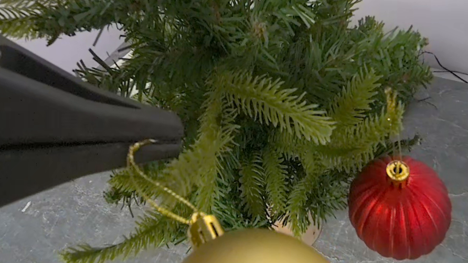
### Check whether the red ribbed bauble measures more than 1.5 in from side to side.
yep

